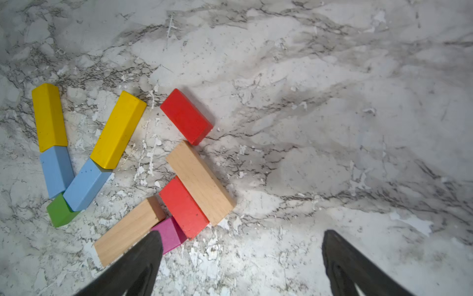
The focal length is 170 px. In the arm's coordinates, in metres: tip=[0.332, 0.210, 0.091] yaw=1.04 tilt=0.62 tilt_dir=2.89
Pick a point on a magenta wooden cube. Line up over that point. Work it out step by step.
Magenta wooden cube: pixel (170, 234)
Spot straight below the gripper: (253, 208)
Error right in the image ≈ -0.089 m
Error up in the image ≈ -0.027 m
Image right, in the arm's axes = (cos(yaw), sin(yaw)) = (cos(1.04), sin(1.04)) = (0.506, 0.862)
Image up, in the arm's axes = (-sin(yaw), cos(yaw)) = (-0.862, 0.506)
Move = error right * image right + error up * image up = -0.089 * (0.506, 0.862) + (-0.027) * (-0.862, 0.506) = (-0.022, -0.090) m
Target = tip + move = (0.332, 0.210) + (-0.022, -0.090) = (0.310, 0.120) m
Distance to move = sqrt((-0.022)^2 + (-0.090)^2) = 0.093 m
Lined up already (within 0.02 m)? 0.093 >= 0.02, so no
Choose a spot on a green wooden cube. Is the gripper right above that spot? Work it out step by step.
Green wooden cube: pixel (59, 212)
Spot straight below the gripper: (253, 208)
Error right in the image ≈ -0.247 m
Error up in the image ≈ -0.015 m
Image right, in the arm's axes = (cos(yaw), sin(yaw)) = (cos(1.04), sin(1.04)) = (0.506, 0.862)
Image up, in the arm's axes = (-sin(yaw), cos(yaw)) = (-0.862, 0.506)
Move = error right * image right + error up * image up = -0.247 * (0.506, 0.862) + (-0.015) * (-0.862, 0.506) = (-0.112, -0.221) m
Target = tip + move = (0.332, 0.210) + (-0.112, -0.221) = (0.220, -0.011) m
Distance to move = sqrt((-0.112)^2 + (-0.221)^2) = 0.248 m
Lined up (within 0.02 m)? 0.248 >= 0.02, so no
